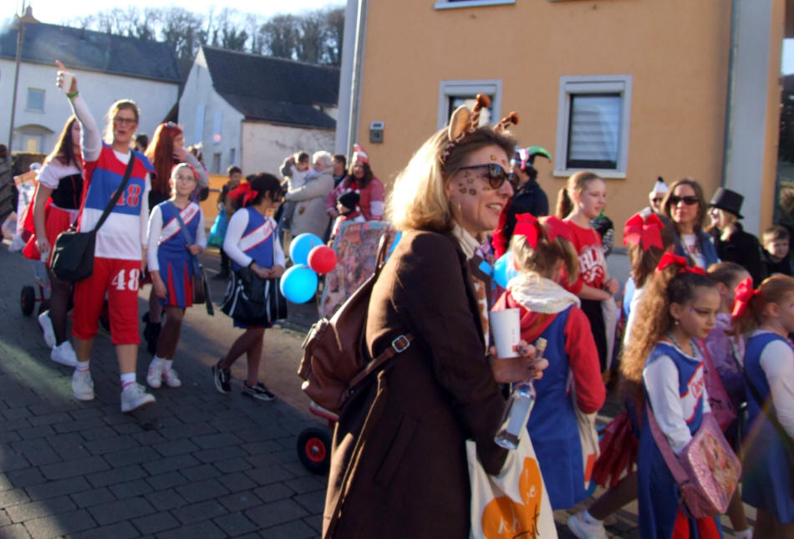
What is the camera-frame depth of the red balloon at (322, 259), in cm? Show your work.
Edges: (322, 244), (322, 275)
Actual size across the line of sight ≈ 16.3 cm
Apparent size = 275 - 244 = 31 px
Focal length ≈ 750 px
Distance = focal length * actual size / apparent size = 750 * 16.3 / 31 = 394.4 cm
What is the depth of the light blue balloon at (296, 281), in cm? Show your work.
Edges: (299, 263), (298, 304)
Actual size across the line of sight ≈ 22.5 cm
Apparent size = sqrt((299 - 298)^2 + (304 - 263)^2) = 41 px
Distance = focal length * actual size / apparent size = 750 * 22.5 / 41 = 411.6 cm
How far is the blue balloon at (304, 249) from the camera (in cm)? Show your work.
Edges: (315, 234), (292, 263)
Actual size across the line of sight ≈ 22.1 cm
Apparent size = sqrt((315 - 292)^2 + (263 - 234)^2) = 37 px
Distance = focal length * actual size / apparent size = 750 * 22.1 / 37 = 448.0 cm
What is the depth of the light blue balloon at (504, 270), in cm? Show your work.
Edges: (506, 252), (505, 288)
Actual size across the line of sight ≈ 20.8 cm
Apparent size = sqrt((506 - 505)^2 + (288 - 252)^2) = 36 px
Distance = focal length * actual size / apparent size = 750 * 20.8 / 36 = 433.3 cm
